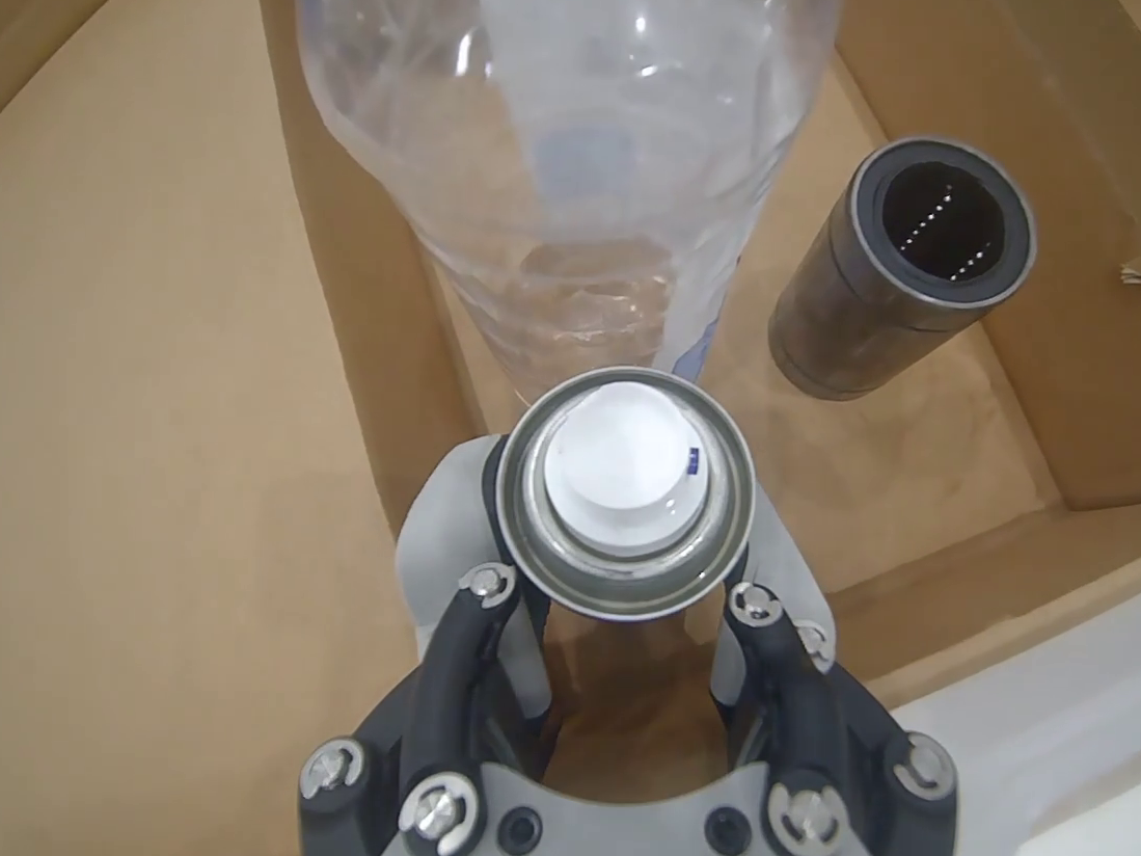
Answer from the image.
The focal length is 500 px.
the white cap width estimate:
0.03m
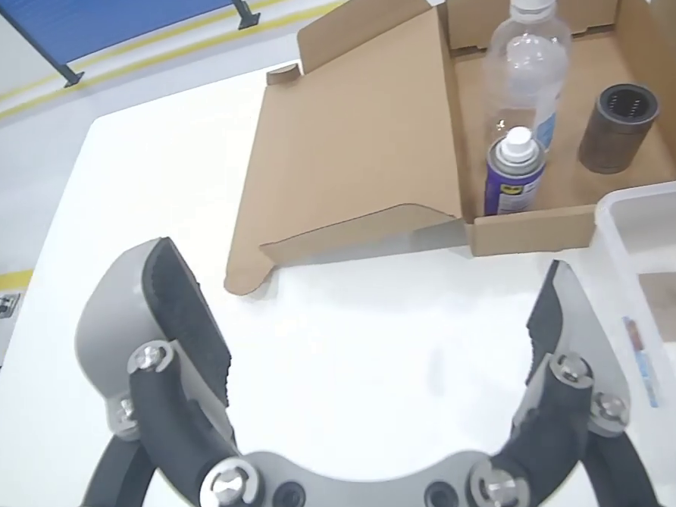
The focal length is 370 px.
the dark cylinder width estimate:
0.05m
